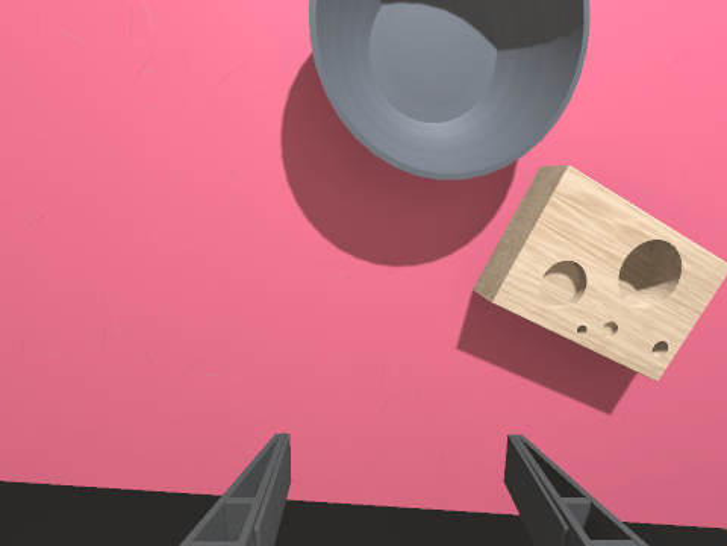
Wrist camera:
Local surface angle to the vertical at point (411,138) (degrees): 46 deg
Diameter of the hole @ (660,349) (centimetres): 1.1 cm
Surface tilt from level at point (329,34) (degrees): 58 deg
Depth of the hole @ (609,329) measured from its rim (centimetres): 0.3 cm
